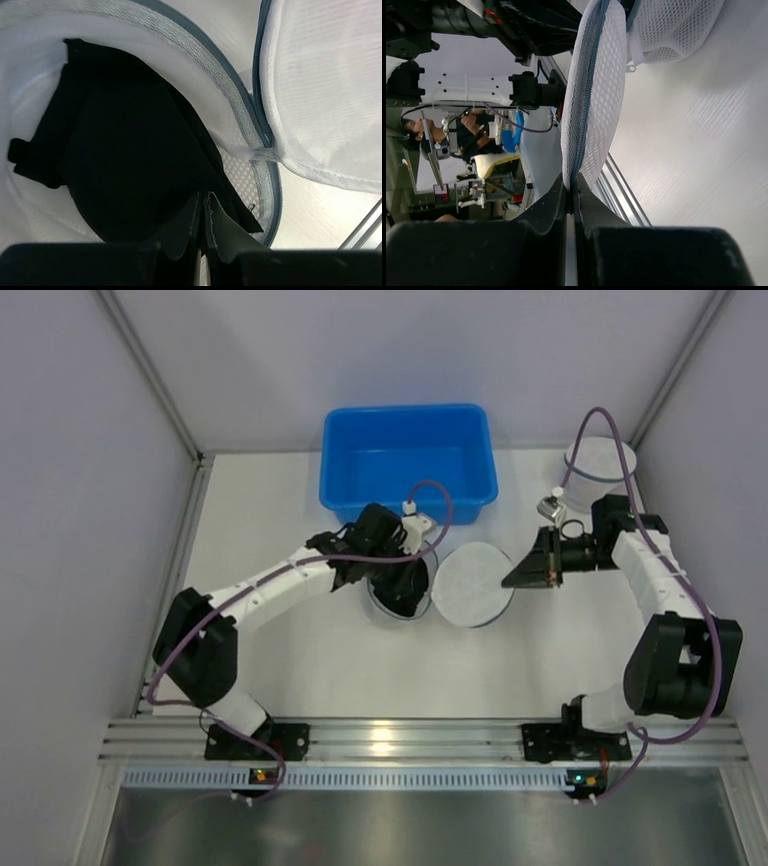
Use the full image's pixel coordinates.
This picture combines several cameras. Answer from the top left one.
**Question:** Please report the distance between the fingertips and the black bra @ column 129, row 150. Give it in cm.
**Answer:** My estimate: 8.3cm.

